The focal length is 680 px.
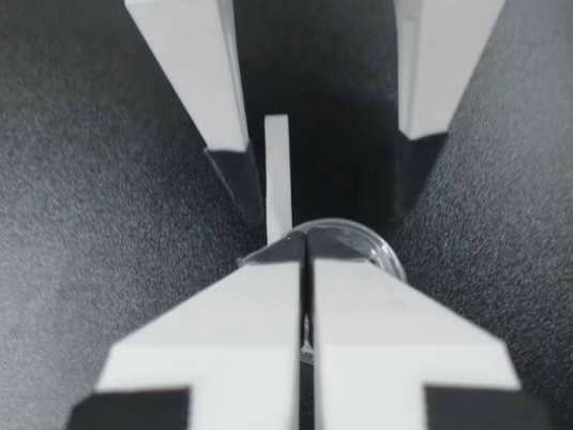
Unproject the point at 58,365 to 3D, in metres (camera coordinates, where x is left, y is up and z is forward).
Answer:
(0.075, -0.049, 0.225)

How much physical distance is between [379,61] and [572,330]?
0.400 feet

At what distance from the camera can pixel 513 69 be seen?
10.47 inches

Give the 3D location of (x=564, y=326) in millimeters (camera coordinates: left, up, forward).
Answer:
(-92, -37, 223)

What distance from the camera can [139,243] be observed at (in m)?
0.242

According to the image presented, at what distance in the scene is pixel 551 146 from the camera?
0.822 ft

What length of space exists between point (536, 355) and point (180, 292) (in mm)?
120

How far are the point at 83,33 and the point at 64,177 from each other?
6.4 centimetres

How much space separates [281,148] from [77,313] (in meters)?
0.093

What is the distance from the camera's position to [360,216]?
241 mm

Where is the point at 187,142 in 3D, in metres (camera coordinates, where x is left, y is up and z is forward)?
(0.037, 0.027, 0.258)

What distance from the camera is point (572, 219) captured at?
0.238m

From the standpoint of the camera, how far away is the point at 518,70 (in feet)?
0.871

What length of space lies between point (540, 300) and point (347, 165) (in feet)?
0.268

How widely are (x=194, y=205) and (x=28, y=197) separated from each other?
62 mm

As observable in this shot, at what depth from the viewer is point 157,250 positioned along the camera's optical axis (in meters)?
0.240

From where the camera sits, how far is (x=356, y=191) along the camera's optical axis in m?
0.245

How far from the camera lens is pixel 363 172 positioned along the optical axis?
9.78 inches
